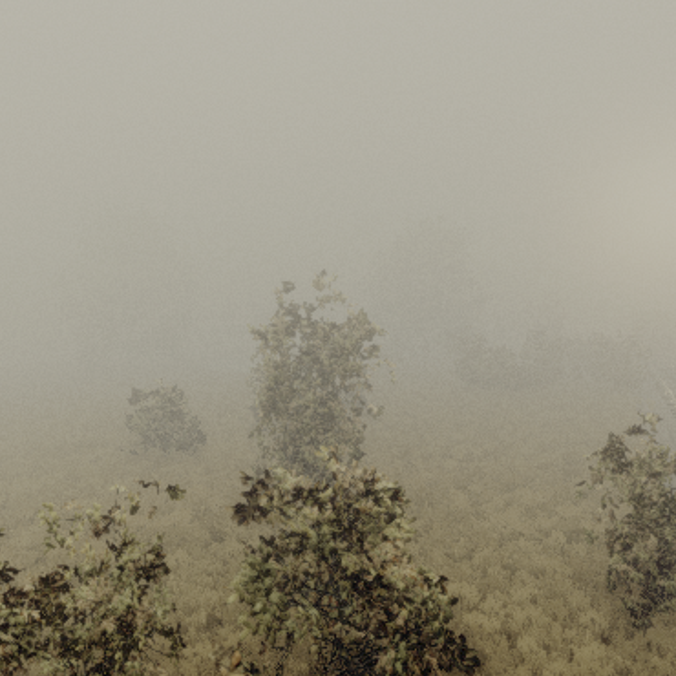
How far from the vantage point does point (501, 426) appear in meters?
29.8

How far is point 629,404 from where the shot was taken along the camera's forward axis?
113 feet

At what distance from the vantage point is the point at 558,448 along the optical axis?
86.4 feet

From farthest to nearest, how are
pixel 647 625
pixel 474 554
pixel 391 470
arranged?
pixel 391 470 > pixel 474 554 > pixel 647 625

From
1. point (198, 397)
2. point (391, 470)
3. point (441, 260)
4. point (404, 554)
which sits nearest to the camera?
point (404, 554)

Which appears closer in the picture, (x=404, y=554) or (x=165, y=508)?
(x=404, y=554)

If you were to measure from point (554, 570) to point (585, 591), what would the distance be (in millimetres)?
982

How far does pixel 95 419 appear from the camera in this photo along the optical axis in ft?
109

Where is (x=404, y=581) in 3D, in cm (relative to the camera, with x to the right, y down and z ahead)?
(88, 327, 882)

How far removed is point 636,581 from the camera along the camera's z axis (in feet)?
40.5

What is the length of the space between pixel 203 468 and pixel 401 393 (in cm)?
2084

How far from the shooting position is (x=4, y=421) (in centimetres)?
3316

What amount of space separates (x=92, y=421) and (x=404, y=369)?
32.0 metres

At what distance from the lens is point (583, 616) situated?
11.9 metres

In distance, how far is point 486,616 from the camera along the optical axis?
1142 cm

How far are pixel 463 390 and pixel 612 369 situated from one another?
10055 millimetres

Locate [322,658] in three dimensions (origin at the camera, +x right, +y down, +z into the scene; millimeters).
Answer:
(-251, 4133, 8552)

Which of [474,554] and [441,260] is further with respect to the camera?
[441,260]

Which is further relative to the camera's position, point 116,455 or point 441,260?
point 441,260

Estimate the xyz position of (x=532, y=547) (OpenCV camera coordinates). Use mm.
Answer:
(4579, 4827, 15323)

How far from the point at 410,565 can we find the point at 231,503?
33.8 feet
